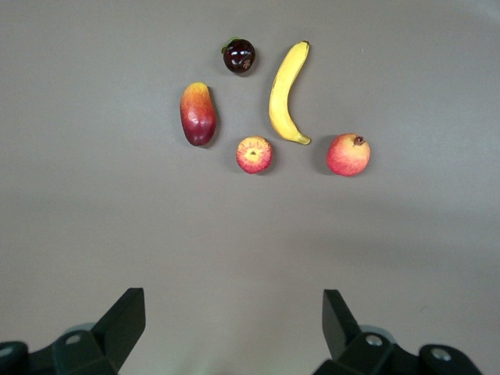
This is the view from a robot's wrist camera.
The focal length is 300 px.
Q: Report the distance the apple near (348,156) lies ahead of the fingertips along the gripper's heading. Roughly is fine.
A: about 381 millimetres
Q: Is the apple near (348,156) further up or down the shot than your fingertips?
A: up
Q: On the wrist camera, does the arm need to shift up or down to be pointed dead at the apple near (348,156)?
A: up
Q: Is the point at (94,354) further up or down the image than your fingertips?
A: down
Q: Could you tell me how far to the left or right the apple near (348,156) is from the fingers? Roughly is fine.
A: 179 millimetres right
